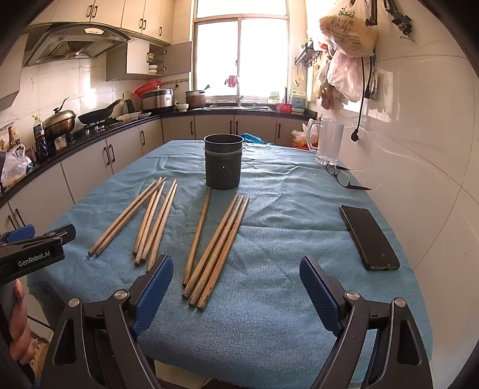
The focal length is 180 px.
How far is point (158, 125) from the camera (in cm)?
152.5
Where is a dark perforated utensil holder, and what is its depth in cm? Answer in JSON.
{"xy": [223, 162], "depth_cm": 34.7}
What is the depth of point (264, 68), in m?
1.65
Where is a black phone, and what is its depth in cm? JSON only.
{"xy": [368, 236], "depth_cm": 25.0}
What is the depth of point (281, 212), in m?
0.32
